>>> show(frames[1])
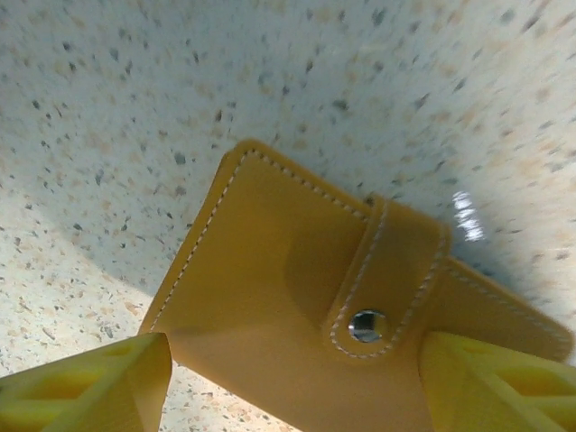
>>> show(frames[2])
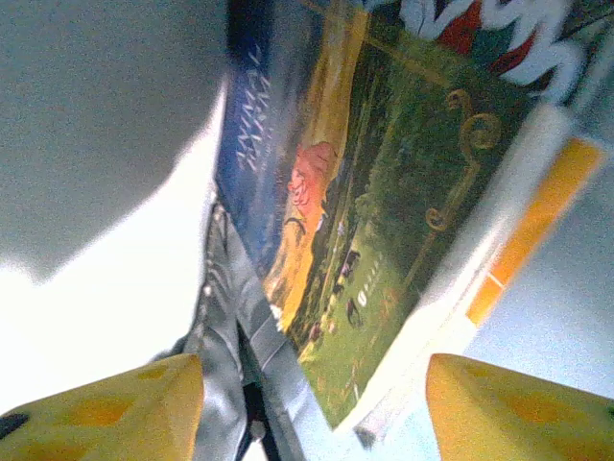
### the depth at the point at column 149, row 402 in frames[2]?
Approx. 6.8 centimetres

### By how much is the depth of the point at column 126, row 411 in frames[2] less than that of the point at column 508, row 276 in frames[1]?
3.9 centimetres

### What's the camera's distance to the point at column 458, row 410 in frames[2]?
Approx. 7.5 centimetres

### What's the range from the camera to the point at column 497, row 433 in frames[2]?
Approx. 6.0 centimetres

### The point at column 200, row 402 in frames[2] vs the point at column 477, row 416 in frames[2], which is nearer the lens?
The point at column 477, row 416 in frames[2]

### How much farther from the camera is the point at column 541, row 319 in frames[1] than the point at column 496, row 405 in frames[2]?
2.6 centimetres

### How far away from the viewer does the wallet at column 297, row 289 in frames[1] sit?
Approx. 9.3 centimetres

